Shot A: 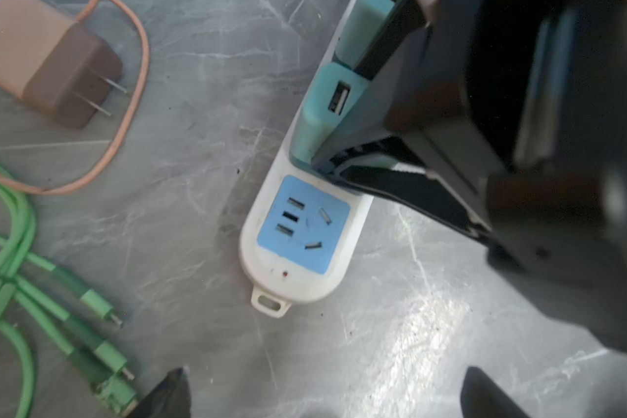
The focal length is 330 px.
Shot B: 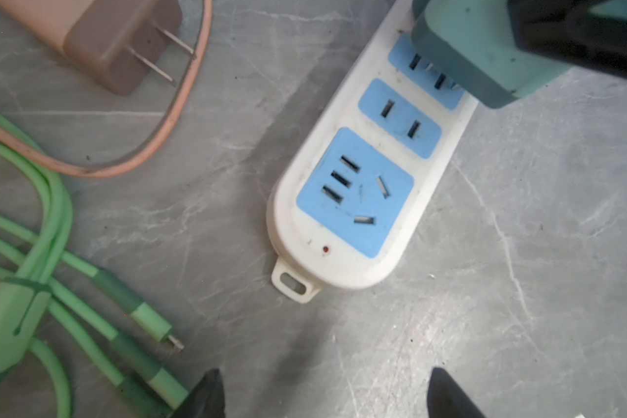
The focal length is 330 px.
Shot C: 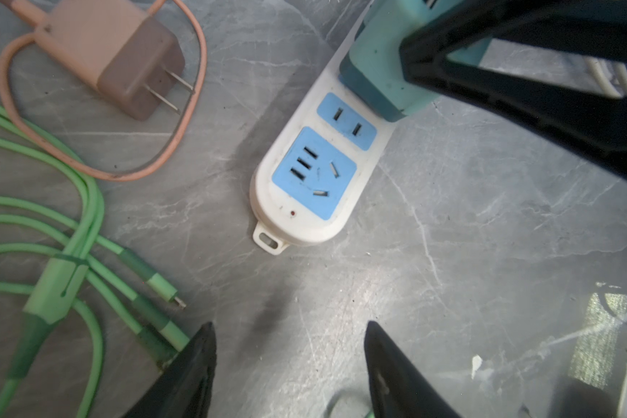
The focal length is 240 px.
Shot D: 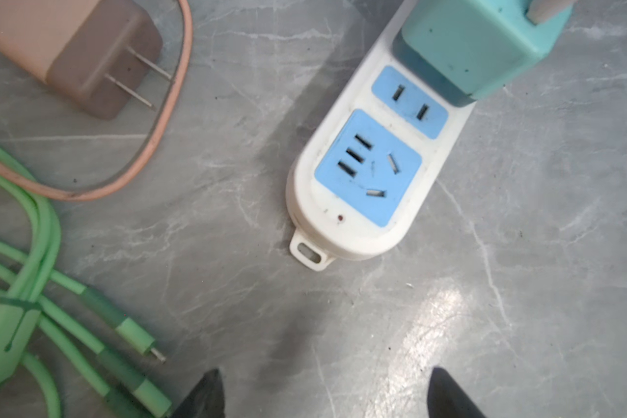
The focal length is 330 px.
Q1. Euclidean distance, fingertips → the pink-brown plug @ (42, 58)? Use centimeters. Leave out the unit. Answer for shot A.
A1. 17.2

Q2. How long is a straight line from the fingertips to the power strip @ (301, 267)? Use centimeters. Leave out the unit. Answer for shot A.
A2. 5.7

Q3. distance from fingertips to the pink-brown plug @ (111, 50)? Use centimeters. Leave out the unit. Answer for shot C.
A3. 13.8

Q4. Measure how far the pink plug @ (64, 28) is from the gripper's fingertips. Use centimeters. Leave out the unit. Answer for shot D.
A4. 14.3

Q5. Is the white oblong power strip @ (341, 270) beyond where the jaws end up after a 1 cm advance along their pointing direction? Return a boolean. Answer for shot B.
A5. true

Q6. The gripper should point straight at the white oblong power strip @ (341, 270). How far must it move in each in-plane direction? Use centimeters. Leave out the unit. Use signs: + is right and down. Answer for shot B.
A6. [0.4, -1.7]

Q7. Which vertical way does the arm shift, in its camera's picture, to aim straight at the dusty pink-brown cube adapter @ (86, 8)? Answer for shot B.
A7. up

